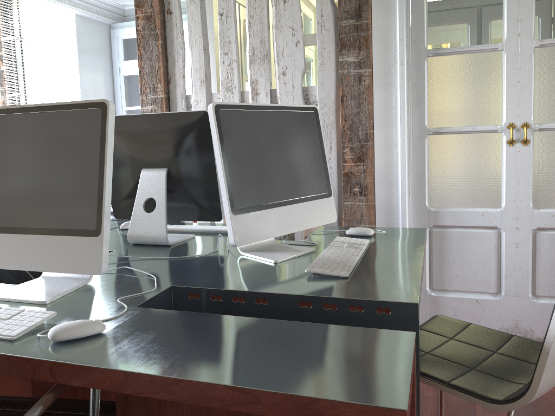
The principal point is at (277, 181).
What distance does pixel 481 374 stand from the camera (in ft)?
4.23

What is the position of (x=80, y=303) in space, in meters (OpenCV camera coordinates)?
(-0.47, 0.29, 1.15)

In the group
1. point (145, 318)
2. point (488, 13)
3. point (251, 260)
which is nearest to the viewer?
point (145, 318)

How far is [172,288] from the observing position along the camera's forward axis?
1262 millimetres

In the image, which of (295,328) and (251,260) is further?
(251,260)

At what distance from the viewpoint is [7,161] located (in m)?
1.23

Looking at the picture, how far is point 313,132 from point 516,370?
3.07 ft

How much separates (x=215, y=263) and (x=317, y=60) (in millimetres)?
3951

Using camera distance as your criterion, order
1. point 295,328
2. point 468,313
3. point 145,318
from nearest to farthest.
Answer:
point 295,328, point 145,318, point 468,313

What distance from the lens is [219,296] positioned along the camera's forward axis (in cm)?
122

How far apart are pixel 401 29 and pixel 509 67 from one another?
57cm

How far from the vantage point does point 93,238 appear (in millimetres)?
1126

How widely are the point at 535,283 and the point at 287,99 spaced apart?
1.65 meters

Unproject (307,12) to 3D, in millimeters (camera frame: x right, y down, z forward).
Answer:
(363, -2035, 5794)

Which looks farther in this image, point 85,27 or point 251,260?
point 85,27

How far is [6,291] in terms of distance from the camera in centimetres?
124

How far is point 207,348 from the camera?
2.87 ft

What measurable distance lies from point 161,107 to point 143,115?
4.17 feet

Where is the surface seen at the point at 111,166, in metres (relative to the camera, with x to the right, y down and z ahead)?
(-0.40, -0.04, 1.15)

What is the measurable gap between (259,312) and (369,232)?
70 cm

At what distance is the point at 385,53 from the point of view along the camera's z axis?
255 centimetres

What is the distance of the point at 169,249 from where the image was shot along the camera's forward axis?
1.68 metres

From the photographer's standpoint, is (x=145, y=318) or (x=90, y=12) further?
(x=90, y=12)
